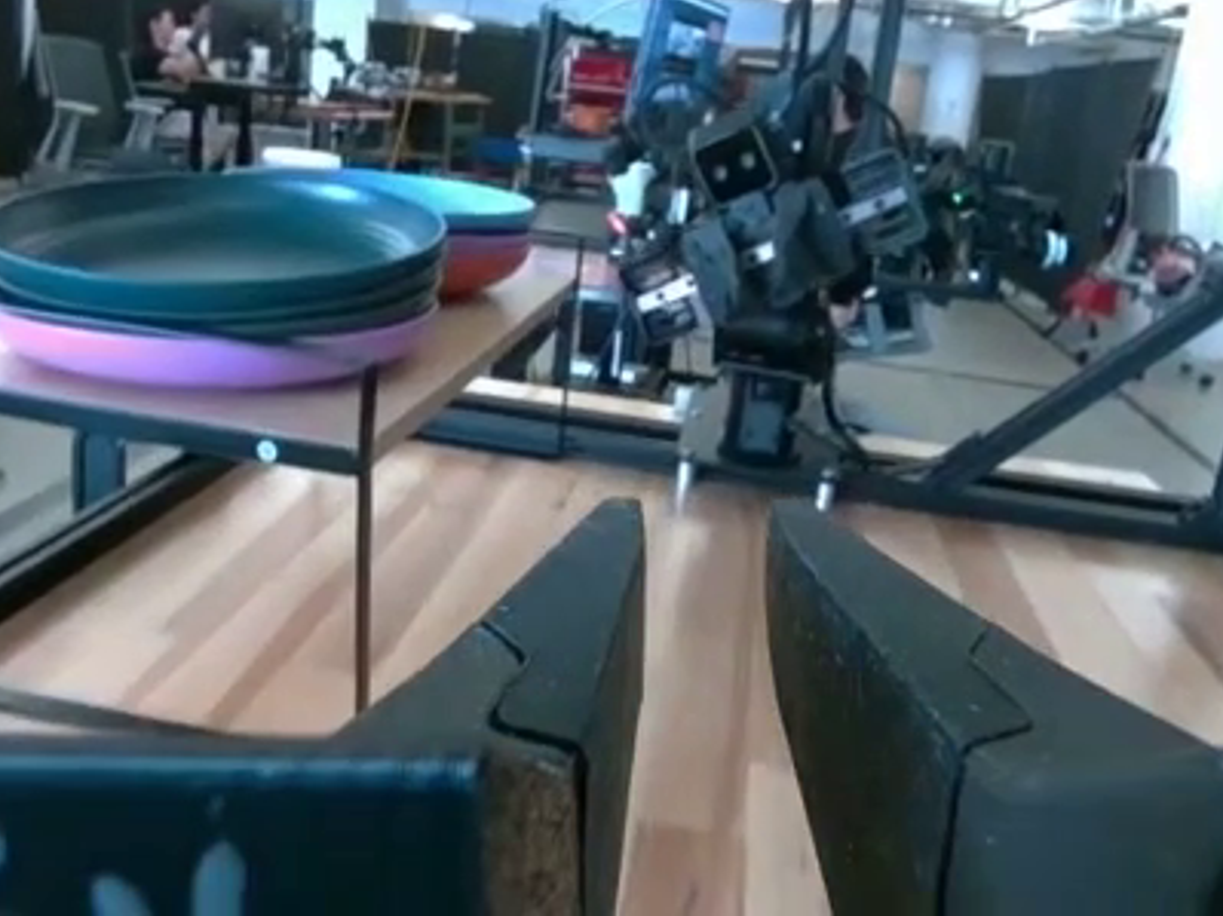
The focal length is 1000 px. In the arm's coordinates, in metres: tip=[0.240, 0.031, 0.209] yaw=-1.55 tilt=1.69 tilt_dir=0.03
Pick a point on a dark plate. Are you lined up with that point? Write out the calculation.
Dark plate: pixel (179, 243)
Going straight down, the gripper lands: below the picture
Offset right in the picture ≈ -0.221 m
Offset up in the picture ≈ 0.365 m
Picture right, in the arm's axes = (cos(yaw), sin(yaw)) = (cos(-1.55), sin(-1.55)) = (0.021, -1.000)
Picture up, in the arm's axes = (-sin(yaw), cos(yaw)) = (1.000, 0.021)
Move = offset right * picture right + offset up * picture up = -0.221 * (0.021, -1.000) + 0.365 * (1.000, 0.021) = (0.360, 0.229) m
New position = tip + move = (0.240, 0.031) + (0.360, 0.229) = (0.600, 0.260) m
Length of the move = sqrt(0.360^2 + 0.229^2) = 0.427 m
Lined up (within 0.02 m)? 0.427 >= 0.02, so no
